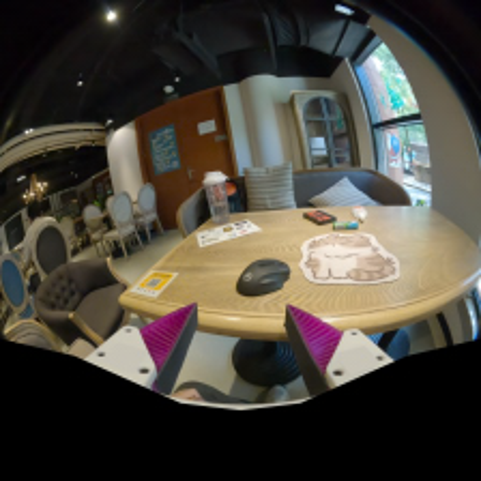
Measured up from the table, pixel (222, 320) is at 0mm.
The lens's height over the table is 232mm.
